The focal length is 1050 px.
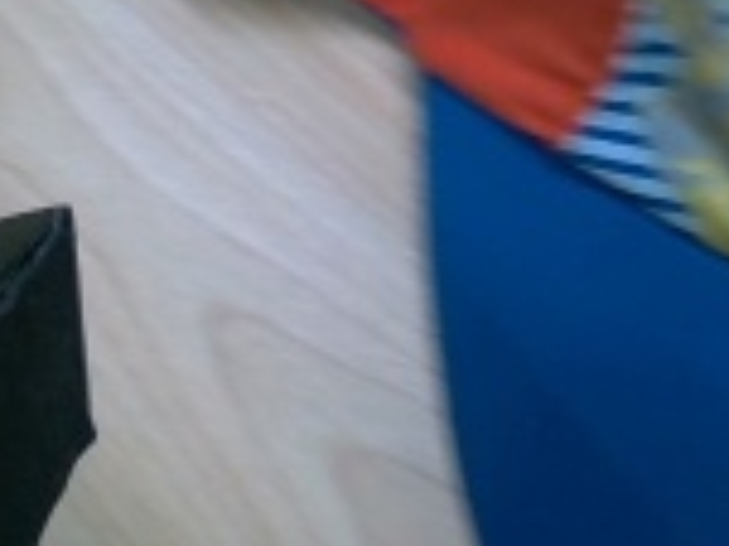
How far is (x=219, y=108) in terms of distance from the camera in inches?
6.77

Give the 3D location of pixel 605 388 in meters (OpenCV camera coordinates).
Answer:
(0.035, 0.016, 0.151)

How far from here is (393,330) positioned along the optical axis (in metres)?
0.161

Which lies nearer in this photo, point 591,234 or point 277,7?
point 591,234

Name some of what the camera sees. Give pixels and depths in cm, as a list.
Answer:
- brim (663,466): 14.9 cm

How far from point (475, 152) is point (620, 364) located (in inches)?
1.53

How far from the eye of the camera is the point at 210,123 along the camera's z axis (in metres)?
0.171

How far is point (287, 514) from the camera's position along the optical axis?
0.152m

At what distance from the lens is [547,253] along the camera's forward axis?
15.6cm

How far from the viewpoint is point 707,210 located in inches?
5.31

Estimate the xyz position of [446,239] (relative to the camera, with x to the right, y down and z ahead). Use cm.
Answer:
(1.3, -0.5, 16.2)

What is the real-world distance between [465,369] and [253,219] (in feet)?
0.134

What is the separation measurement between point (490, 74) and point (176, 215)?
5.4cm

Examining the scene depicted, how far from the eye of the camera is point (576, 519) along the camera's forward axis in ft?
0.487

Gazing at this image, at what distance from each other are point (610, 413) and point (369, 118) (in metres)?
0.061

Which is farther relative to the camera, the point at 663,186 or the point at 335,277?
the point at 335,277

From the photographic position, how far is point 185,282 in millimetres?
163
